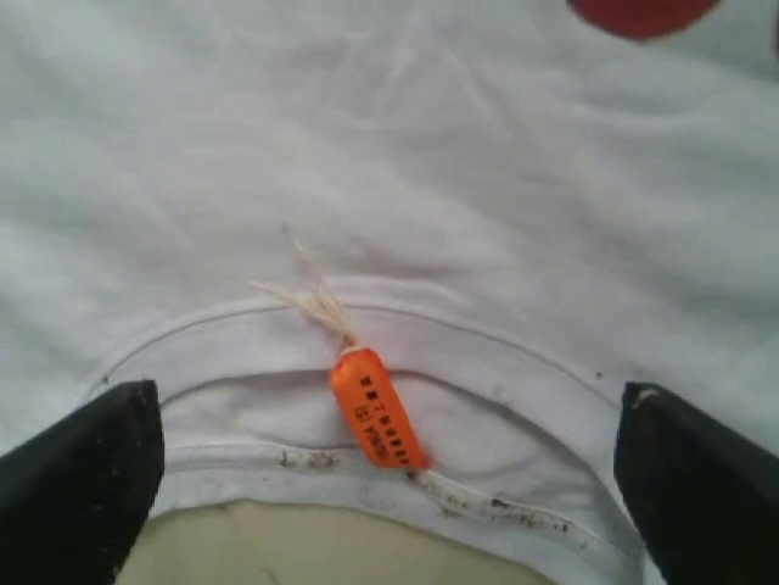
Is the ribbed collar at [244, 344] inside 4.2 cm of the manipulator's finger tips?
no
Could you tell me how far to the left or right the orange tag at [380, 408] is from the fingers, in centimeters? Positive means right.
-0.4
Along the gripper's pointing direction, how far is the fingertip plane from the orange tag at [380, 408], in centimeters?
3.4
